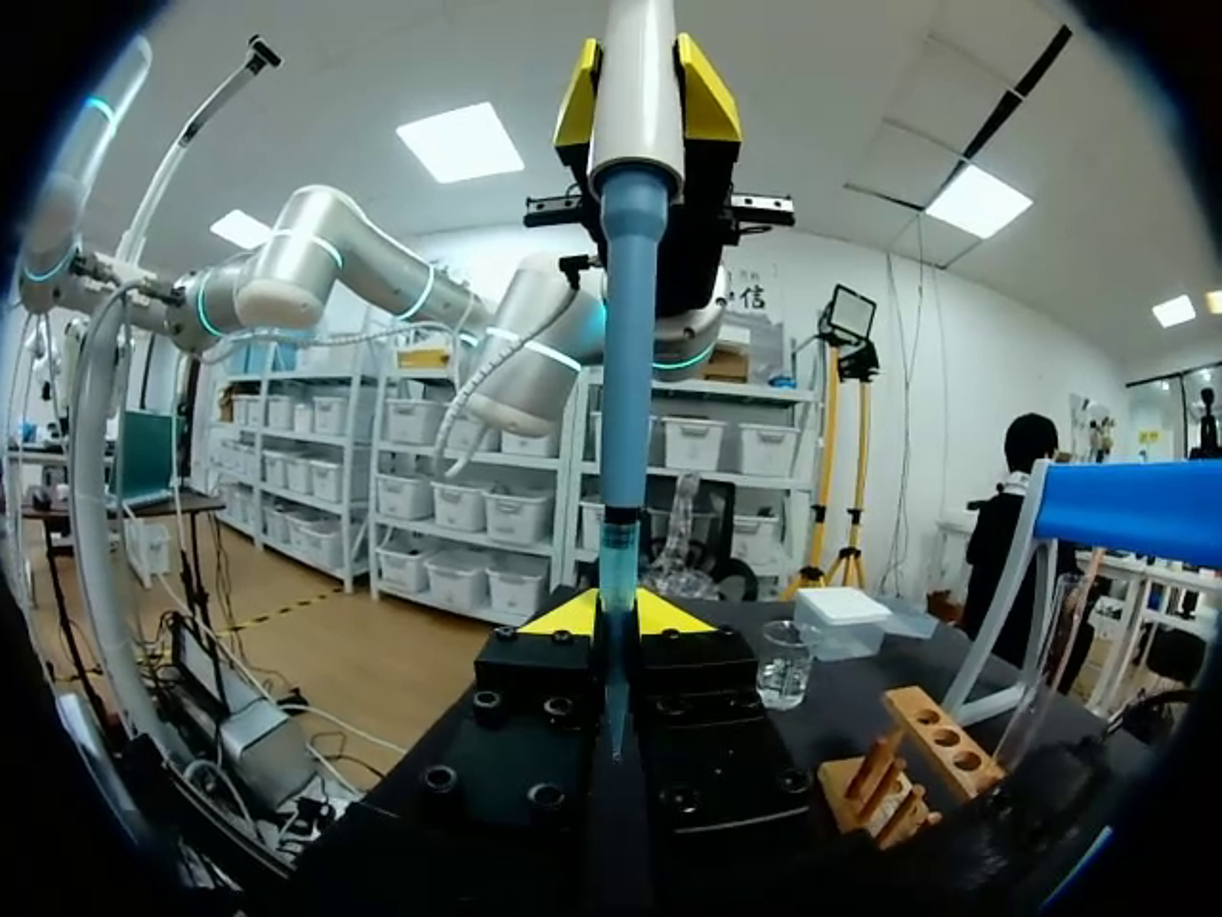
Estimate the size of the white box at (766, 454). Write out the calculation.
Real size ~ 22.1 cm
Edges: (764, 474), (769, 426)
Size in the image = sqrt((769 - 764)**2 + (474 - 426)**2) = 48 px
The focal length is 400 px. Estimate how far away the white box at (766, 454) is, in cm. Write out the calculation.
Distance from the camera = focal length * real size / size in the image = 400 * 22.1 / 48 = 184.2 cm
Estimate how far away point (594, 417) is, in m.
1.916
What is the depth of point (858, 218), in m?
1.959
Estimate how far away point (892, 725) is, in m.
0.255
